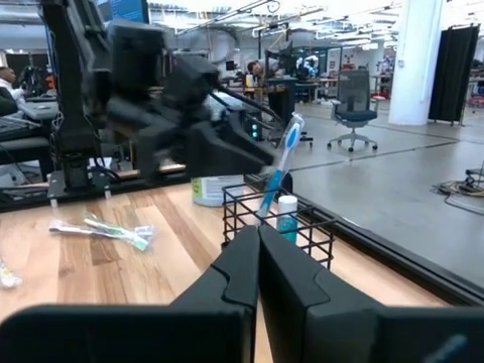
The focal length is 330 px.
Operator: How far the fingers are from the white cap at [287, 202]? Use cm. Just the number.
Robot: 29.7
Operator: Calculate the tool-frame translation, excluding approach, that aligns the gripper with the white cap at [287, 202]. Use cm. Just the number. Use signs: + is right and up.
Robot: (6.4, -10.9)
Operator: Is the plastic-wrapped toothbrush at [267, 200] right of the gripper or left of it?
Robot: right
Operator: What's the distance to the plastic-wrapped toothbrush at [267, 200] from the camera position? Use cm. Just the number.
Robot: 45.1
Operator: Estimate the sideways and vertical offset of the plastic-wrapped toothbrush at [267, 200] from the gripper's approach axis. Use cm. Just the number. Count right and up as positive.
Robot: (4.6, -12.7)
